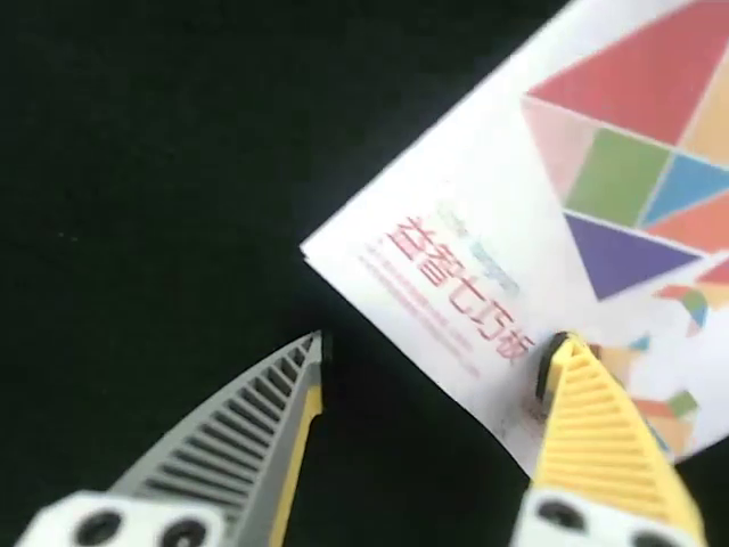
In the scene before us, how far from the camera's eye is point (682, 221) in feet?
0.375

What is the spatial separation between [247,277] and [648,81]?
9.3 cm

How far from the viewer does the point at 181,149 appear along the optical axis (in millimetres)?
107

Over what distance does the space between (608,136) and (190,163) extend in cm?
8.7

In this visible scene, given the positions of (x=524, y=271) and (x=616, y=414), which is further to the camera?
(x=524, y=271)

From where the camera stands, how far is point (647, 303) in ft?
0.401

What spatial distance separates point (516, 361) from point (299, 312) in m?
0.055

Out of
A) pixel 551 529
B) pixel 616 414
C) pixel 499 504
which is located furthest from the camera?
pixel 499 504

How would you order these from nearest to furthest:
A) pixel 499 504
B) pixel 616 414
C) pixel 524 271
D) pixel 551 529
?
pixel 551 529 < pixel 616 414 < pixel 524 271 < pixel 499 504

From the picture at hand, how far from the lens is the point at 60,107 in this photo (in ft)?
0.341

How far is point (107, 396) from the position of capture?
5.12 inches

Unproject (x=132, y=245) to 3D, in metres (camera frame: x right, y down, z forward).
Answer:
(-0.049, -0.005, 0.115)

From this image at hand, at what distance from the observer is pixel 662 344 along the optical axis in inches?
4.96

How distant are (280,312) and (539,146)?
0.068 meters

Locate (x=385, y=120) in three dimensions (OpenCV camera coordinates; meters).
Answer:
(0.007, -0.030, 0.106)

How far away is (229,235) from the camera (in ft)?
0.376

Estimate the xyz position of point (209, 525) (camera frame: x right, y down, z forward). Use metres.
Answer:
(-0.019, 0.034, 0.069)

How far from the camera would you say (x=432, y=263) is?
0.120 meters

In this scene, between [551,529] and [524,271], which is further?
[524,271]

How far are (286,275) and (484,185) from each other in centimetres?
4.8

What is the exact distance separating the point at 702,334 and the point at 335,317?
88 mm

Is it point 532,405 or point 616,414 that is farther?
point 532,405

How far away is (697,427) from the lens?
133 mm
